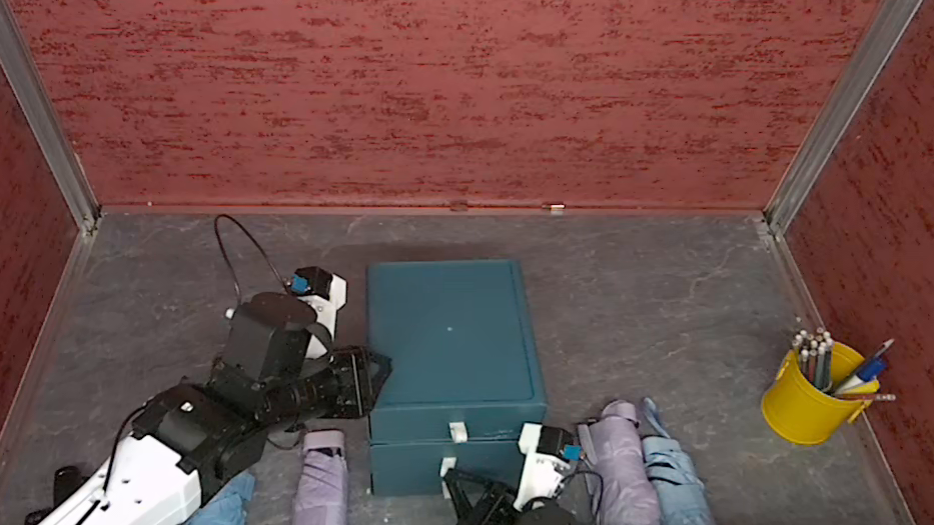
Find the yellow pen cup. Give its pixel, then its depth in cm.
(802, 411), 92.1 cm
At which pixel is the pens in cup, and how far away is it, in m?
(816, 348), 0.855 m
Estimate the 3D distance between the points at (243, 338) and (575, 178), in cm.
79.3
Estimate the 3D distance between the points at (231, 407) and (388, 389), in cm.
21.0
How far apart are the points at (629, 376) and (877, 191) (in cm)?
44.1
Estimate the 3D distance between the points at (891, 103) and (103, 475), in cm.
108.6
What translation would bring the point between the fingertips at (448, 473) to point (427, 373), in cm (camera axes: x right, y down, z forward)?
-2.5, -11.6, -3.6
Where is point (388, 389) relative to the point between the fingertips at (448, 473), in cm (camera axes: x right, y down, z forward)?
-6.6, -10.1, -4.9
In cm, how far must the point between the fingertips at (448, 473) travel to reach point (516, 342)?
16.5
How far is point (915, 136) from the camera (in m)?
0.954
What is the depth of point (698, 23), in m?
0.998
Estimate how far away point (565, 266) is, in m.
1.163
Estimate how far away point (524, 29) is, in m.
1.000
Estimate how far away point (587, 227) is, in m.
1.218
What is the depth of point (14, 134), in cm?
106.3
